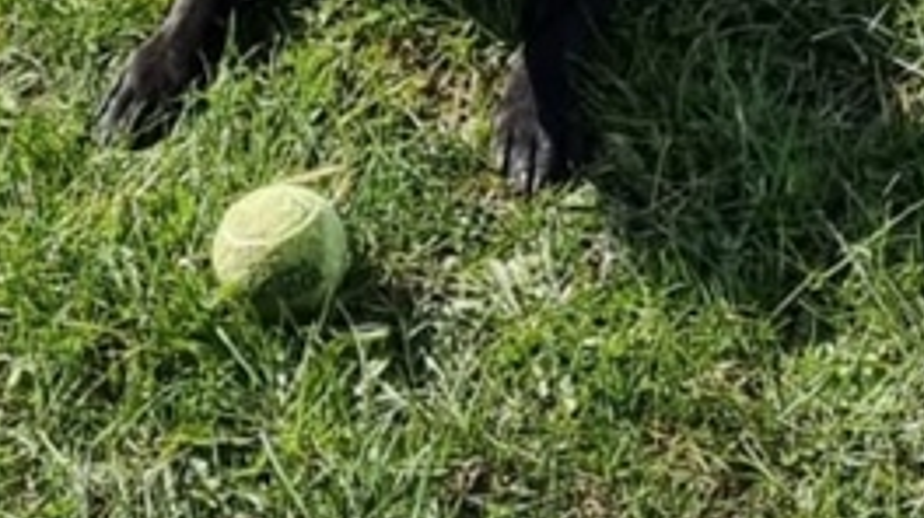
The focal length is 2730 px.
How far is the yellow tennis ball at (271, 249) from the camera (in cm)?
316.0
